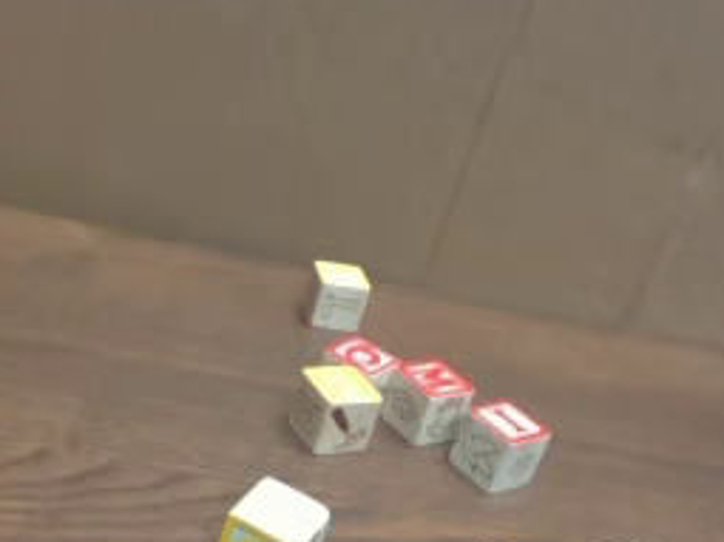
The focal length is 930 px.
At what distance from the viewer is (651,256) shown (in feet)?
2.155

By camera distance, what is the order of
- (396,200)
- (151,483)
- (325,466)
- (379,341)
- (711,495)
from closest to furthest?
(151,483), (325,466), (711,495), (379,341), (396,200)

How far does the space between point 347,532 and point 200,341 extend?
155 mm

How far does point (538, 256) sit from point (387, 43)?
0.176 meters

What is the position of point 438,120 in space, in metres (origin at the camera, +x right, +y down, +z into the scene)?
(0.044, -0.092, 0.600)

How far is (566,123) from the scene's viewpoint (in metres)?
0.611

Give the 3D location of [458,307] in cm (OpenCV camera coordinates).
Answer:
(6.1, 2.6, 63.4)

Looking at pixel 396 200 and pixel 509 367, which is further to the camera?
pixel 396 200

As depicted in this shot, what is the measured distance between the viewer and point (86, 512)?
34.6 centimetres

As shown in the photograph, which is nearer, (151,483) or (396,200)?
(151,483)

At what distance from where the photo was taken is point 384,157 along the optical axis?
0.606 m

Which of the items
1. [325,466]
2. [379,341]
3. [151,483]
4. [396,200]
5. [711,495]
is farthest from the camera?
[396,200]

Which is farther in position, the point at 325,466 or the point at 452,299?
the point at 452,299

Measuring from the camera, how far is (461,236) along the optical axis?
63.5cm

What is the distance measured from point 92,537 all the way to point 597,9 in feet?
1.396

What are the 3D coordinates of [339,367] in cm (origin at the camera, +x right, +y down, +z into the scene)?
(-1.2, 4.6, 44.4)

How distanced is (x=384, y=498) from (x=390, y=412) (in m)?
0.061

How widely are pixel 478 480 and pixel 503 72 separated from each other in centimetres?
26.4

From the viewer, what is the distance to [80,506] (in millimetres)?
348

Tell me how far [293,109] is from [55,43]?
15.2cm

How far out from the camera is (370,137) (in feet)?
1.968

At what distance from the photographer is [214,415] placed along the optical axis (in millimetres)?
433

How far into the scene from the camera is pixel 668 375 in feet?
2.051
